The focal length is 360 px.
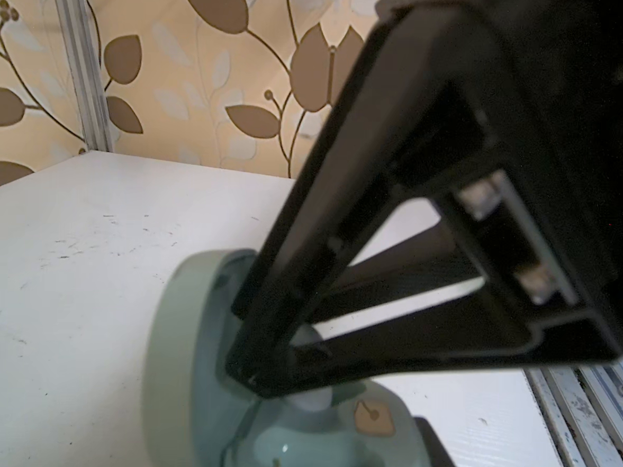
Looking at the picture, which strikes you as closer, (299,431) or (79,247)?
(299,431)

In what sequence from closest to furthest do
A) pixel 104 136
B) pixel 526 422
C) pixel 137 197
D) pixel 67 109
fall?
1. pixel 526 422
2. pixel 137 197
3. pixel 67 109
4. pixel 104 136

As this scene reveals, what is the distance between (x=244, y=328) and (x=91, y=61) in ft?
2.662

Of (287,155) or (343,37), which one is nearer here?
(343,37)

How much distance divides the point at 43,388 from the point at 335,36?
0.599 metres

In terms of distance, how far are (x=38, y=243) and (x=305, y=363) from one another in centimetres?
47.4

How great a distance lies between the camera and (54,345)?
306mm

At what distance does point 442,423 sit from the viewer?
262 mm

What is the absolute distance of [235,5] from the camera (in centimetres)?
62.6

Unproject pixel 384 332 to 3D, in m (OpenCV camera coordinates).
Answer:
(0.017, 0.021, 0.081)

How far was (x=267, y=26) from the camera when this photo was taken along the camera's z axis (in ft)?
2.068

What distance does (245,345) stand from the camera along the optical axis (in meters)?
0.078

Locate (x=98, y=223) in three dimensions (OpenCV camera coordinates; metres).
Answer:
(-0.278, -0.012, 0.482)

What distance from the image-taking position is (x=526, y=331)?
6.3 cm

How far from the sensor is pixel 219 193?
1.917 feet

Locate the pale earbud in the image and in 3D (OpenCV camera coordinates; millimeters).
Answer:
[312,401], at (1, 38, 86)

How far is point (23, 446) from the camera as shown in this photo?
0.774ft

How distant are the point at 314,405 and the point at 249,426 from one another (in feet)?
0.056
